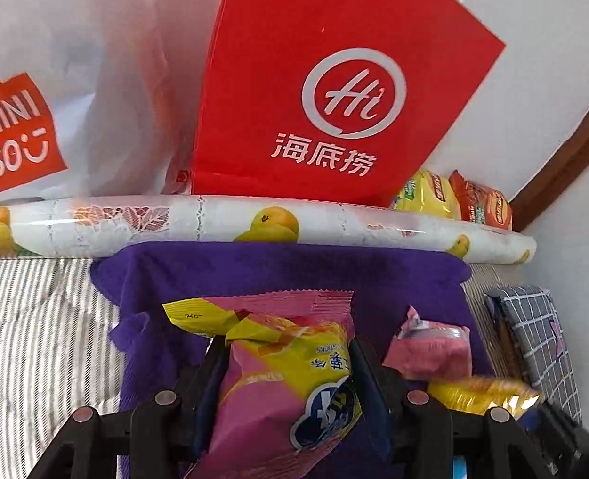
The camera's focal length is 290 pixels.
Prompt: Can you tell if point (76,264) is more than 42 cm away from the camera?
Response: no

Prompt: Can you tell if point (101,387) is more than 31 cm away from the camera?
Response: no

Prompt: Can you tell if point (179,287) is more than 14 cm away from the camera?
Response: yes

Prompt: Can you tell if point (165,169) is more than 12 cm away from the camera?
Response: yes

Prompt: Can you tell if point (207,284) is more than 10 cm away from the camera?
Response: yes

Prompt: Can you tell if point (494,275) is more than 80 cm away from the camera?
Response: no

